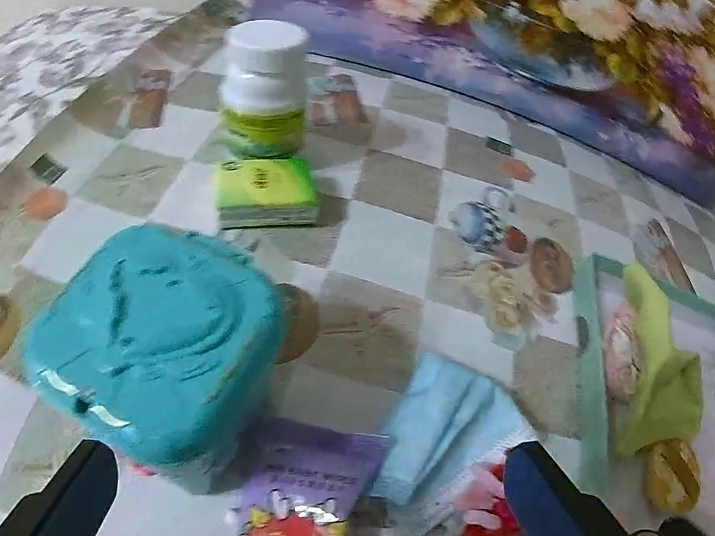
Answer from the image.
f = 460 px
Q1. For a person facing the camera, which one is on their right, the white-capped bottle located at (264,89) or the light blue face mask?
A1. The white-capped bottle.

Q2. To give the light blue face mask more sideways clearance from the green tissue pack, which way should the light blue face mask be slid in the image, right or left?
A2. Right.

Q3. Mirror this picture across its vertical midline: is the teal lidded box located at (150,346) now left or right of centre?
A3. Right.

